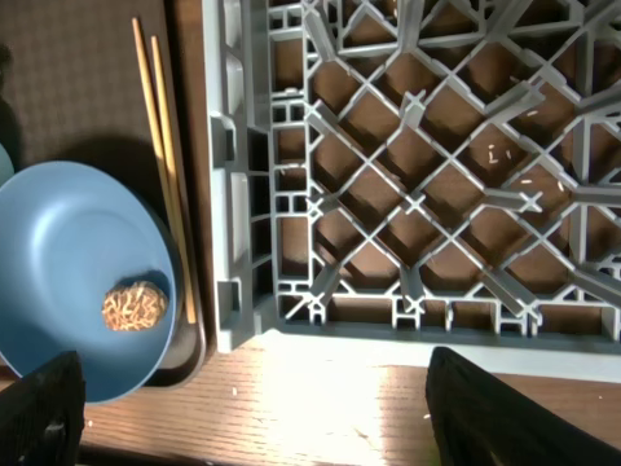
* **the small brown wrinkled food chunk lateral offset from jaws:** Left by 4 in
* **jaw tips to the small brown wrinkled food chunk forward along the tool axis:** 9 in
